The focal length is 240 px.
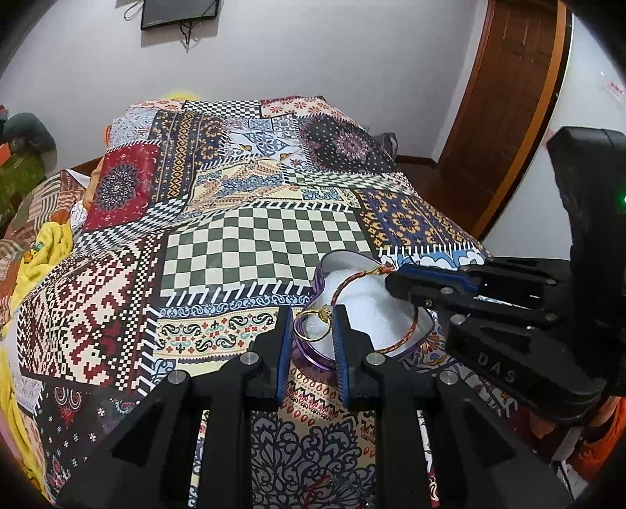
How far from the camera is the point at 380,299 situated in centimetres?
17.3

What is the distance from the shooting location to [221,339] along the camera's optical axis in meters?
0.155

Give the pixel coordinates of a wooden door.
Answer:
(504, 98)

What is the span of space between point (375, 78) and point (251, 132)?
1.254 meters

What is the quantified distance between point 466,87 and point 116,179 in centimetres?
228.9

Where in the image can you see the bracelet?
[406,337]

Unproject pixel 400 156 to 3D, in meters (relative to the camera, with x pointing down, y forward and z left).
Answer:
(-0.817, 1.840, -0.734)

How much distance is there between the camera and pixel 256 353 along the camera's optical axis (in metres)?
0.079

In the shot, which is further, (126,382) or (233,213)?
(233,213)

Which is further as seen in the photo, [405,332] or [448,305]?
[405,332]

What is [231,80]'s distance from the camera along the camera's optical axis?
1.006 meters

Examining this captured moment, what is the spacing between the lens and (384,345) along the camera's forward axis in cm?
14.7

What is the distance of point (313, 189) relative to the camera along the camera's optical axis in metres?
0.302

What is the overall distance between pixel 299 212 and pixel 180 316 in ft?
0.528

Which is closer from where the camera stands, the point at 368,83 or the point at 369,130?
the point at 368,83

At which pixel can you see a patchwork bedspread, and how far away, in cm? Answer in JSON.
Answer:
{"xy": [258, 243], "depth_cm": 21.8}

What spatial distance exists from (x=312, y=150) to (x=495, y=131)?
165.7 cm

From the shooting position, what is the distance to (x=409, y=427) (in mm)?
47

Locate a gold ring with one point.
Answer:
(313,326)

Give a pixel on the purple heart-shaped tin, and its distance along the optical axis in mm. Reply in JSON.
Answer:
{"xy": [309, 352], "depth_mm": 134}

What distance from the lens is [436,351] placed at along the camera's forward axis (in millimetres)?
173

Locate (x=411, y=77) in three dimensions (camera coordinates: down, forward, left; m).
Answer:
(-1.253, 1.282, -0.700)
